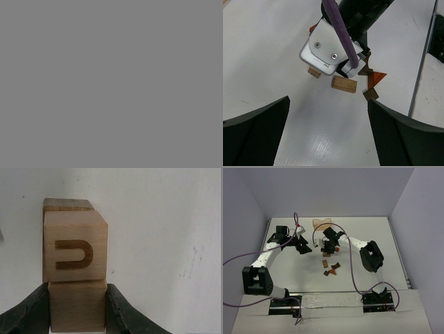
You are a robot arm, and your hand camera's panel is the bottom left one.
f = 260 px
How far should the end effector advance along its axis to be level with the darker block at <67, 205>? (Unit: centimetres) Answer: The darker block at <67, 205>: 3.9 centimetres.
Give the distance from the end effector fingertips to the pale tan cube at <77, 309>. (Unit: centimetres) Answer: Around 1.9 centimetres, I'd say.
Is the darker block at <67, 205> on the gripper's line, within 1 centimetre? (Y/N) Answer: N
